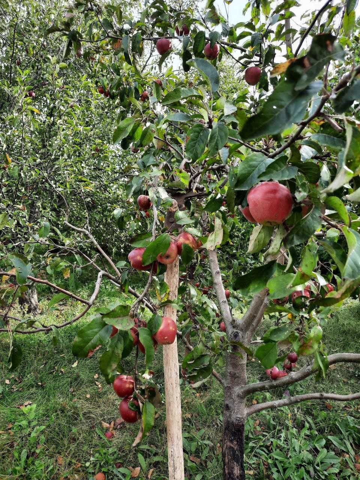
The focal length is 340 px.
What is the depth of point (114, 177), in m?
3.778
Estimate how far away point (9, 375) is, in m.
2.557
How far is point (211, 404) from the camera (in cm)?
221.0
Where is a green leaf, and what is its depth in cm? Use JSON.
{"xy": [280, 110], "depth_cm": 37.8}
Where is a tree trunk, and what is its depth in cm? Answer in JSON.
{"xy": [30, 301], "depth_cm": 379.5}
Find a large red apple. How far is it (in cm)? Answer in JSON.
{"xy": [270, 203], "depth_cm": 51.0}
